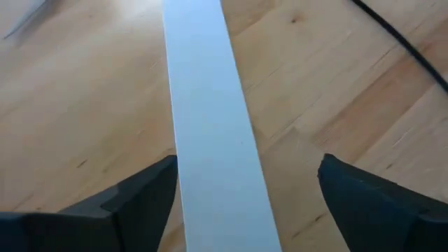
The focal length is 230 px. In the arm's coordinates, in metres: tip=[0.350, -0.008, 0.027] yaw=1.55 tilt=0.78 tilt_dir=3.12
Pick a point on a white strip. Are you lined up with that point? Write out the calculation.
White strip: at (227, 212)
Where the gripper would land if lowered vertically: (242, 182)
Gap right in the picture ≈ -0.009 m
Gap up in the picture ≈ -0.017 m
Picture right, in the arm's axes = (cos(yaw), sin(yaw)) = (cos(1.55), sin(1.55)) = (0.021, 1.000)
Picture up, in the arm's axes = (-sin(yaw), cos(yaw)) = (-1.000, 0.021)
Move = gap right × picture right + gap up × picture up = -0.009 × (0.021, 1.000) + (-0.017) × (-1.000, 0.021) = (0.017, -0.009) m
Target = tip + move = (0.350, -0.008) + (0.017, -0.009) = (0.367, -0.017) m
Length of the move = √(0.017² + (-0.009)²) = 0.019 m
Lined up (within 0.02 m)? 0.019 < 0.02, so yes
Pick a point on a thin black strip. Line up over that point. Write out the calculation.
Thin black strip: at (383, 23)
Where the gripper would land if lowered vertically: (242, 182)
Gap right in the picture ≈ 0.125 m
Gap up in the picture ≈ 0.133 m
Picture right, in the arm's axes = (cos(yaw), sin(yaw)) = (cos(1.55), sin(1.55)) = (0.021, 1.000)
Picture up, in the arm's axes = (-sin(yaw), cos(yaw)) = (-1.000, 0.021)
Move = gap right × picture right + gap up × picture up = 0.125 × (0.021, 1.000) + 0.133 × (-1.000, 0.021) = (-0.130, 0.128) m
Target = tip + move = (0.350, -0.008) + (-0.130, 0.128) = (0.220, 0.120) m
Length of the move = √((-0.130)² + 0.128²) = 0.182 m
Already lined up (within 0.02 m)? 0.182 ≥ 0.02, so no
